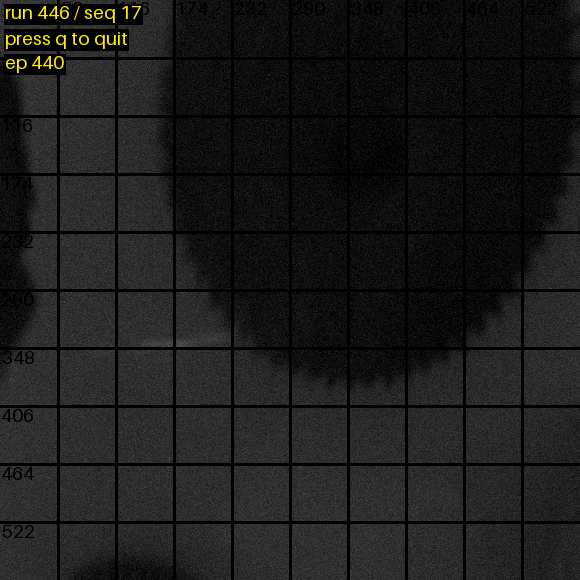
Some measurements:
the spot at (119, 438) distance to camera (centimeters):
31.9
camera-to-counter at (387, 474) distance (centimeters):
30.9
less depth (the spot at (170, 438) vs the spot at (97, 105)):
spot at (97, 105)
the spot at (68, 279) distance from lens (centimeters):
29.2
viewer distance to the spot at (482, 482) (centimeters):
30.2
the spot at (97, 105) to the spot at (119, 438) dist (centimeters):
19.3
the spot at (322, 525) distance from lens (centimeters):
32.4
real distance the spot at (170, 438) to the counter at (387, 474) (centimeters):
13.0
